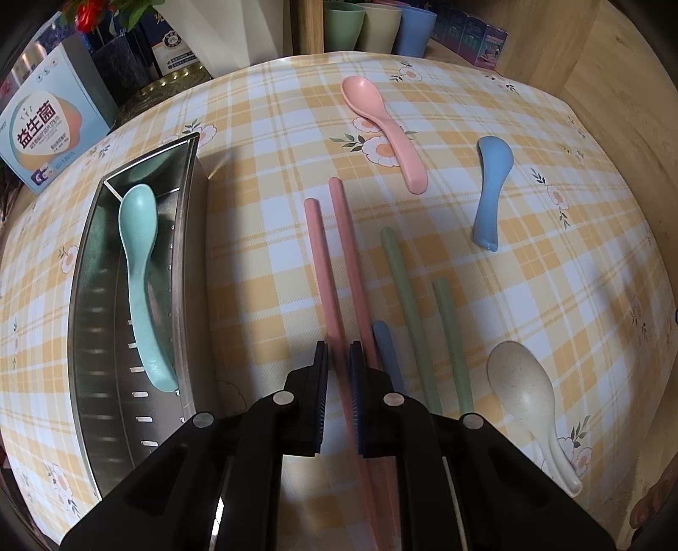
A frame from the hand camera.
the spot at (182, 360) observed depth ... 0.089 m
far object the spot at (218, 437) vs the spot at (247, 93) ... the spot at (247, 93)
camera range to the spot at (336, 94) ... 0.217 m
nearer to lens (the spot at (136, 212) / the spot at (450, 170)) ... the spot at (136, 212)
the spot at (466, 238) z-depth ... 0.157 m
the spot at (336, 94) to the spot at (247, 93) straight line ... 0.098 m
the spot at (450, 170)–the spot at (136, 212) distance ... 0.240 m
